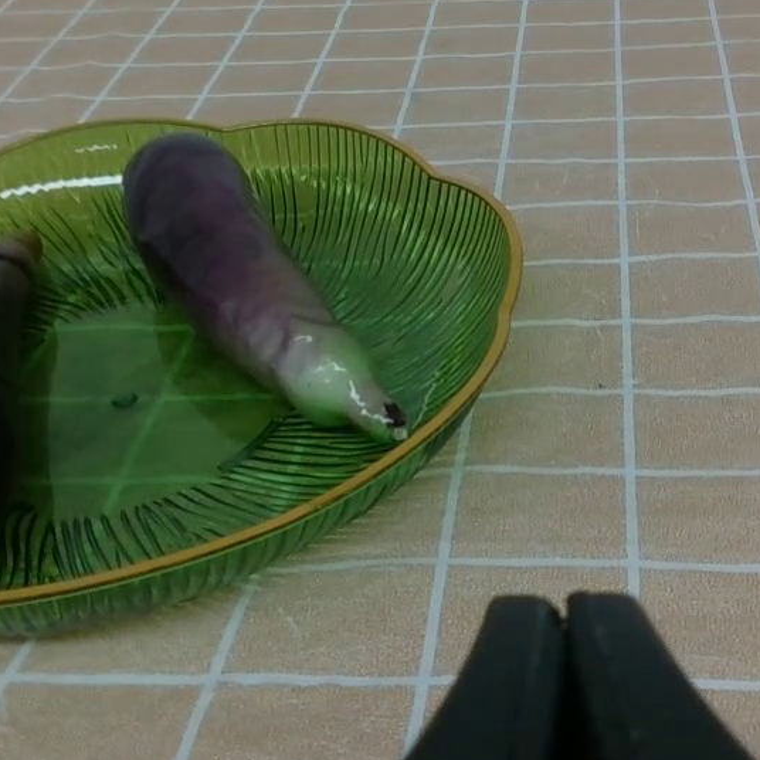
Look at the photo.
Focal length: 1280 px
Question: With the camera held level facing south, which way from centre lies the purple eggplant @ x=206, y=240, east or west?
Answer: east

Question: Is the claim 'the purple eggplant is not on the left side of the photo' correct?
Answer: no

